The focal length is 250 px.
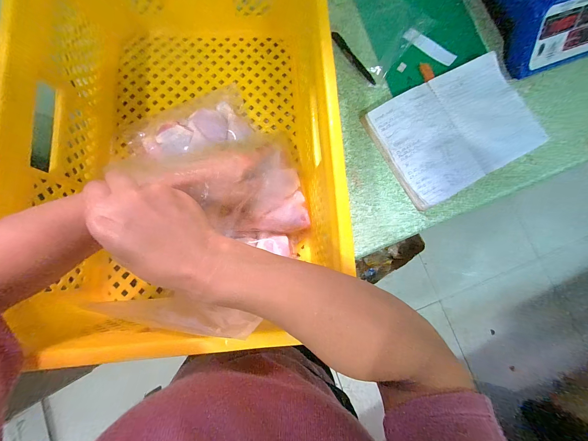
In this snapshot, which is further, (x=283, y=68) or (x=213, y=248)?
(x=283, y=68)

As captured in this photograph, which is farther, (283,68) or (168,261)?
(283,68)

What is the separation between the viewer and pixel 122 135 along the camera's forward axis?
414mm

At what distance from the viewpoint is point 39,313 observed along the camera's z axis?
0.27 meters

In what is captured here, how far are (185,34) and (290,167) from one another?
0.32m

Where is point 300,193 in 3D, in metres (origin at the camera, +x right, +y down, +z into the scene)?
(0.009, -0.042, 0.394)

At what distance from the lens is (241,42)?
0.46 meters

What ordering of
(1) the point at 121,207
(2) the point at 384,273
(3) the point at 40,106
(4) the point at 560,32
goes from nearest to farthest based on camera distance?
1. (1) the point at 121,207
2. (3) the point at 40,106
3. (4) the point at 560,32
4. (2) the point at 384,273

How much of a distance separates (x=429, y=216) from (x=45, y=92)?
57.3 cm

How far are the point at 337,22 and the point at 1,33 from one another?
491 mm

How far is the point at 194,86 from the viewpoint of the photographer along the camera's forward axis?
43.7cm

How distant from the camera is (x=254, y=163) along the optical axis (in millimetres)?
325

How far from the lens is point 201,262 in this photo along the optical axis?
18.3 centimetres

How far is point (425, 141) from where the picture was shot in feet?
1.47

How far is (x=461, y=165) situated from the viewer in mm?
446

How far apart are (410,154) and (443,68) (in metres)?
0.20

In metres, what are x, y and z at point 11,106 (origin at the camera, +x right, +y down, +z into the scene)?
(-0.297, -0.120, 0.264)

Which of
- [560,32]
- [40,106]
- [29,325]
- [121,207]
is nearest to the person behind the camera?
[121,207]

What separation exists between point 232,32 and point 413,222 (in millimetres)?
467

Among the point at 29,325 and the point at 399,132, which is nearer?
the point at 29,325

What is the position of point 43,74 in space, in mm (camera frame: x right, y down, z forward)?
(-303, -177, 304)

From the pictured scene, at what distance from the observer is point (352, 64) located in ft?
1.59

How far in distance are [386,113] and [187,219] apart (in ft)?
1.30
